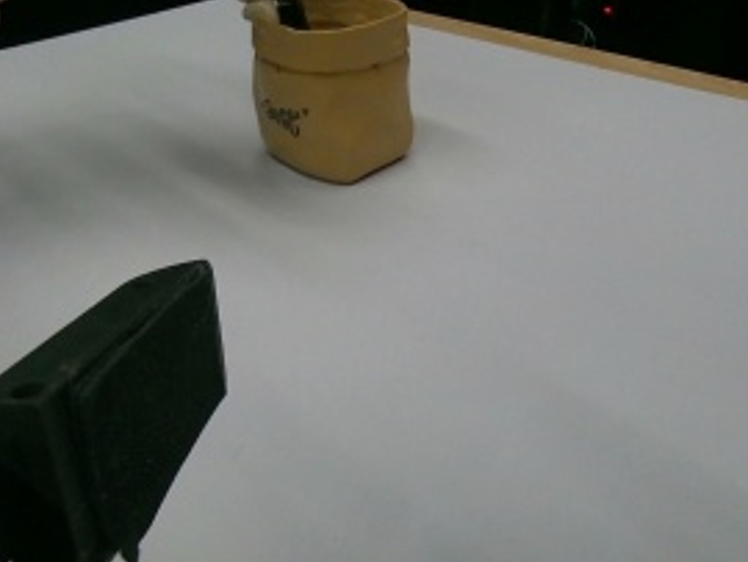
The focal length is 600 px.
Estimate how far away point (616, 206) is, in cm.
28.5
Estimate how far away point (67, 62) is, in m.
0.448
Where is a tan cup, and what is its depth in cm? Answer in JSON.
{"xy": [333, 67], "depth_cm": 26.8}
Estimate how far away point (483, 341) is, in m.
0.213
